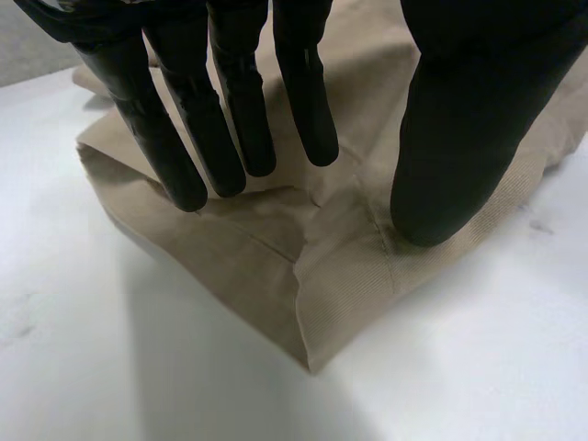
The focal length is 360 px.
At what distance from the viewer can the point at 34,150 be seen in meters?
0.322

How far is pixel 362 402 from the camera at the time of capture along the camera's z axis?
11.6 centimetres

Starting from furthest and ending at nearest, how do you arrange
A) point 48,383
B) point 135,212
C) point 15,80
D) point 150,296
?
1. point 15,80
2. point 135,212
3. point 150,296
4. point 48,383

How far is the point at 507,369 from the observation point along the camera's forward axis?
121 mm

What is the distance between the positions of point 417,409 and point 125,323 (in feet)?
0.381

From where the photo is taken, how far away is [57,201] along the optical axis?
24.1cm

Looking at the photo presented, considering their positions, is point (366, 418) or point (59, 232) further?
point (59, 232)

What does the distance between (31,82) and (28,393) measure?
0.602 metres

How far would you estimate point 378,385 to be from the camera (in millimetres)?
120

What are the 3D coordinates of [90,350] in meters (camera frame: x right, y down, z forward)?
(-0.081, 0.050, 0.142)

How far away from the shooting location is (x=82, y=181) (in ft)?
0.843

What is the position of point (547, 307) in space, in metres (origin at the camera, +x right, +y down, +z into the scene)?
(0.096, 0.032, 0.136)

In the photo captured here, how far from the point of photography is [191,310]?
0.486ft

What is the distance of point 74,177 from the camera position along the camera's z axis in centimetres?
26.4

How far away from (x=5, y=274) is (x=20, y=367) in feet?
0.239

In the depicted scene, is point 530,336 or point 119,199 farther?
point 119,199

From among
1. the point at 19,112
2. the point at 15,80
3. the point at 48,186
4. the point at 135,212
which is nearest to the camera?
the point at 135,212

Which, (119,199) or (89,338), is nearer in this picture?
(89,338)

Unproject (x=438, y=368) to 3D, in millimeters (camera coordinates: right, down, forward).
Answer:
(49, 50, 123)

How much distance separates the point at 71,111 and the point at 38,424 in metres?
0.370

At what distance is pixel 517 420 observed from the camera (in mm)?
110

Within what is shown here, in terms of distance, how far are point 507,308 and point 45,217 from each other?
0.851 ft

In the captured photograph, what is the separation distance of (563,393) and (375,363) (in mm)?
60
